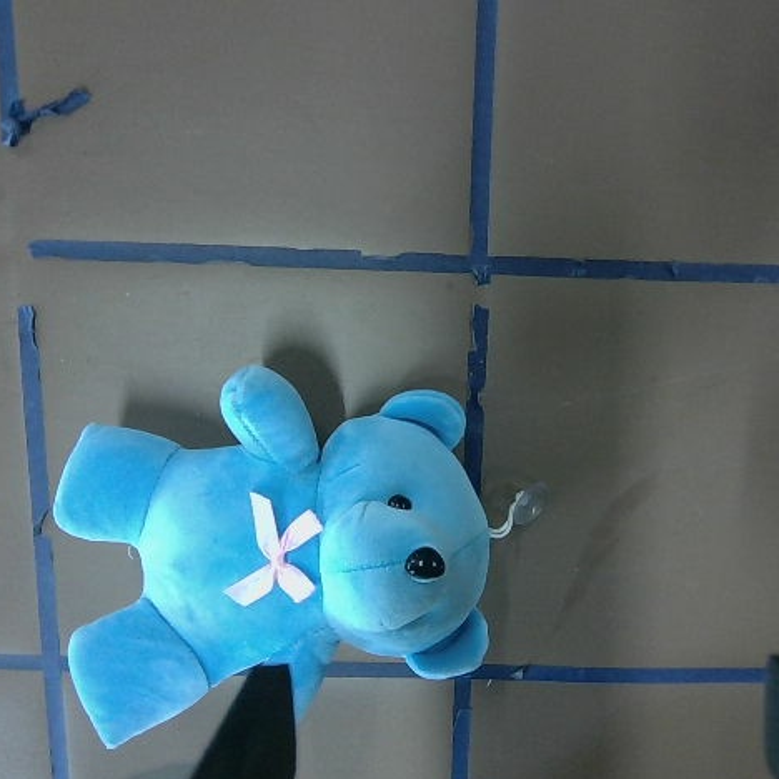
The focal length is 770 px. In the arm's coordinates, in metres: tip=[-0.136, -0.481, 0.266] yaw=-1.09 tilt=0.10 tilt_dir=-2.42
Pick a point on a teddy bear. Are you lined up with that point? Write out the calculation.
Teddy bear: at (277, 550)
Going straight down, the gripper lands at: (474, 408)
Error right in the image ≈ -0.100 m
Error up in the image ≈ -0.057 m
Image right, in the arm's axes = (cos(yaw), sin(yaw)) = (cos(-1.09), sin(-1.09)) = (0.462, -0.887)
Image up, in the arm's axes = (-sin(yaw), cos(yaw)) = (0.887, 0.462)
Move = error right × image right + error up × image up = -0.100 × (0.462, -0.887) + (-0.057) × (0.887, 0.462) = (-0.097, 0.062) m
Goal = tip + move = (-0.136, -0.481) + (-0.097, 0.062) = (-0.233, -0.419) m
Length of the move = √((-0.097)² + 0.062²) = 0.115 m
Lined up (within 0.02 m)? 0.115 ≥ 0.02, so no
